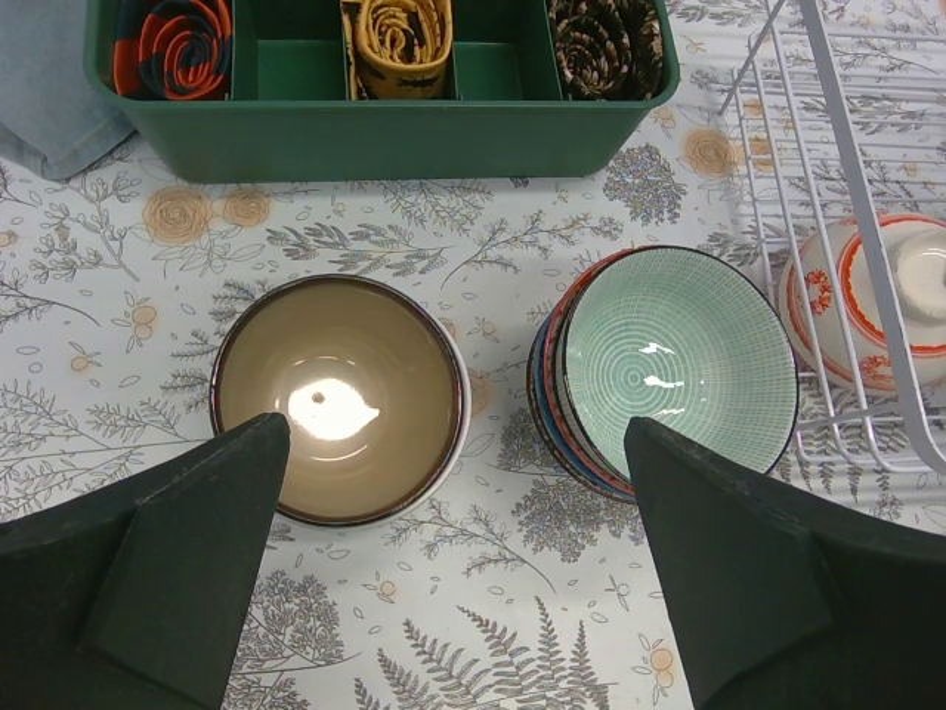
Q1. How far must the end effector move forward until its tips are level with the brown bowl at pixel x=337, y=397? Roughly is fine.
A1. about 10 cm

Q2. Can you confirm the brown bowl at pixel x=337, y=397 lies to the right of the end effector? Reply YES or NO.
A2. NO

